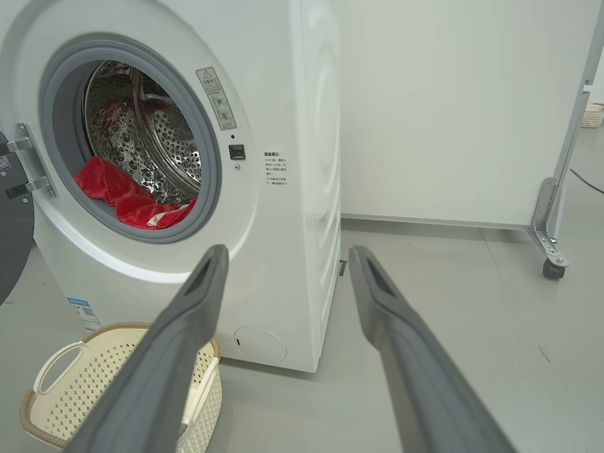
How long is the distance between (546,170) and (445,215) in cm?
27.2

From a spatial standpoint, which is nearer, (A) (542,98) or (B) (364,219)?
(A) (542,98)

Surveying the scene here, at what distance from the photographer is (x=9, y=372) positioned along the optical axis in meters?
0.625

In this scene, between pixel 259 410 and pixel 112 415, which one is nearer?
pixel 112 415

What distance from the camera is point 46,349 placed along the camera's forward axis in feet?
2.273

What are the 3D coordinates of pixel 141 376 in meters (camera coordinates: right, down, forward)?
(-0.034, 0.031, 0.059)

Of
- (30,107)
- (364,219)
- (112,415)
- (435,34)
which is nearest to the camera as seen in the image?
(112,415)

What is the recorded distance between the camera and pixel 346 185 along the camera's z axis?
1.031 m

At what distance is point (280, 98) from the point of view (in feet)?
1.277

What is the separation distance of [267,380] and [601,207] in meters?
1.318

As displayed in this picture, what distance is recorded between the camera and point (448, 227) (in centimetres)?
110.6

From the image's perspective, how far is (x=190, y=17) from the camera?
14.36 inches

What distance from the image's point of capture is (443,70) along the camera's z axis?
843 millimetres

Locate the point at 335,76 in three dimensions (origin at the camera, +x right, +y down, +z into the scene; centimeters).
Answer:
(6.0, -28.2, 60.4)

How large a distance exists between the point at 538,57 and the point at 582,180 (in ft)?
2.862

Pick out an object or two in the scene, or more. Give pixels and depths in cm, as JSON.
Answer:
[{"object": "wheeled panel", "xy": [440, 113], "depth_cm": 88.4}]

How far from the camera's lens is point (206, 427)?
0.457 metres

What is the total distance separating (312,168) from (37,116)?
464 mm
